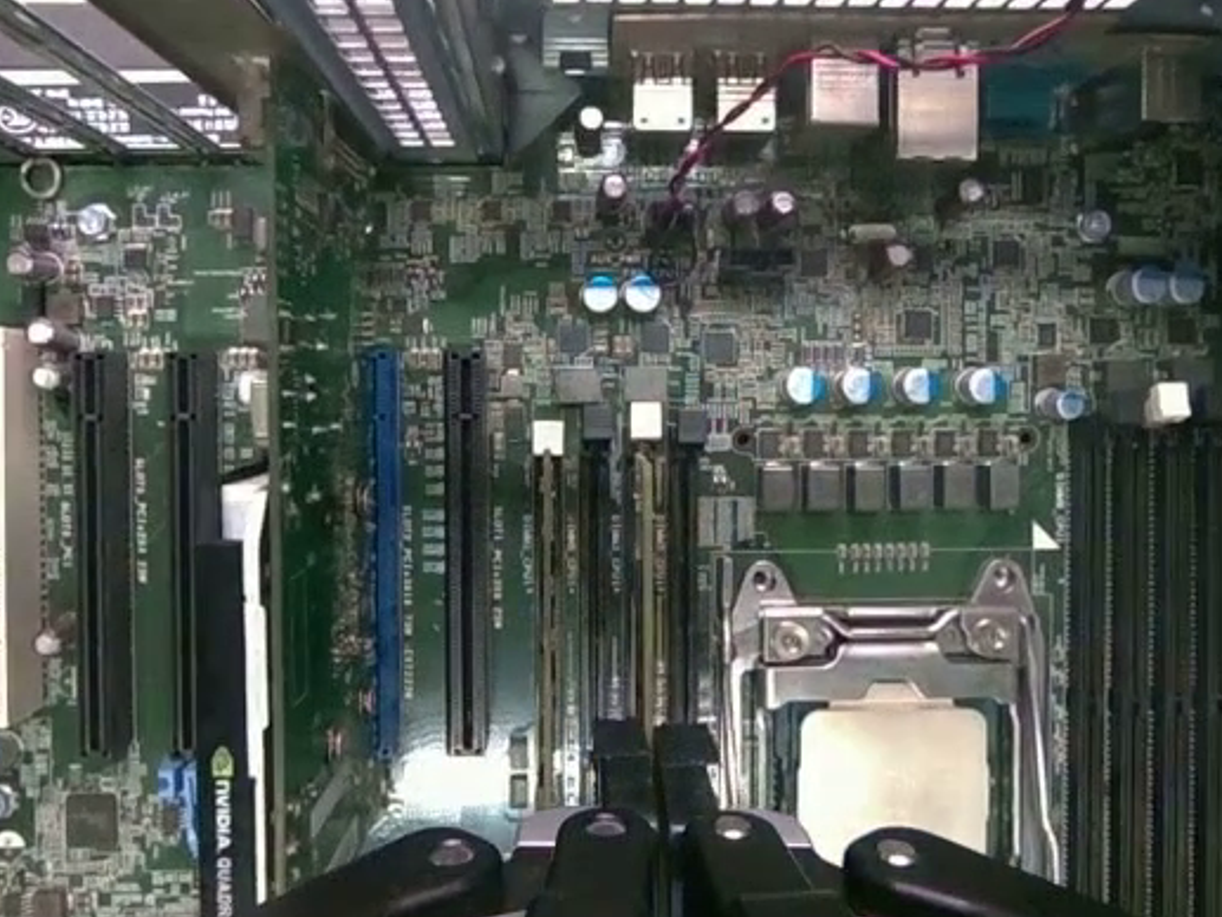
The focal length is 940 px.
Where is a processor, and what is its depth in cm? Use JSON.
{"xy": [894, 766], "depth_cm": 21.0}
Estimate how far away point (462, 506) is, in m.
0.21
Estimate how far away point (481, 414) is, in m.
0.21
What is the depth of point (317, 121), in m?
0.16
